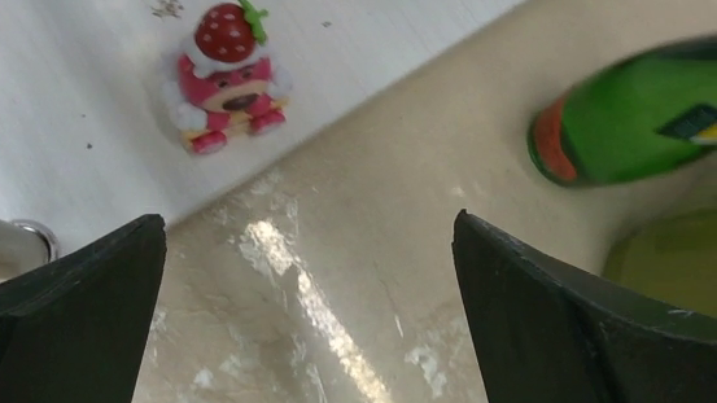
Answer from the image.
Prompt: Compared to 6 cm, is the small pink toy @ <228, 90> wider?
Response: no

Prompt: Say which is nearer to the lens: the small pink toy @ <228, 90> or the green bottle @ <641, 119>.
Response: the small pink toy

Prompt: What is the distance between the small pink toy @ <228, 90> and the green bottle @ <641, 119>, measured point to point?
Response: 8.0 in

